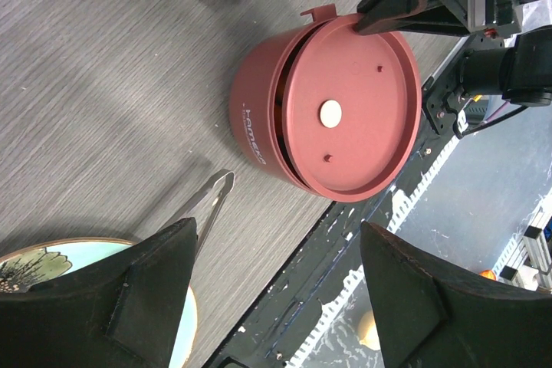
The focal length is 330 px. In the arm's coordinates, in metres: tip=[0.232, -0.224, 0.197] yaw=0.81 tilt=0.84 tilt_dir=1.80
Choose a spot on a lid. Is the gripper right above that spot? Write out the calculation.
Lid: pixel (351, 100)
Going straight down, the gripper lands at: (174, 171)
Gap right in the image ≈ 0.122 m
Gap up in the image ≈ 0.062 m
Image right, in the arm's axes = (cos(yaw), sin(yaw)) = (cos(0.81), sin(0.81)) = (0.689, 0.724)
Image up, in the arm's axes = (-sin(yaw), cos(yaw)) = (-0.724, 0.689)
Move = gap right × image right + gap up × image up = 0.122 × (0.689, 0.724) + 0.062 × (-0.724, 0.689) = (0.039, 0.131) m
New position = tip + move = (0.232, -0.224) + (0.039, 0.131) = (0.271, -0.093) m
Length of the move = √(0.039² + 0.131²) = 0.137 m
Lined up (within 0.02 m)? 0.137 ≥ 0.02, so no
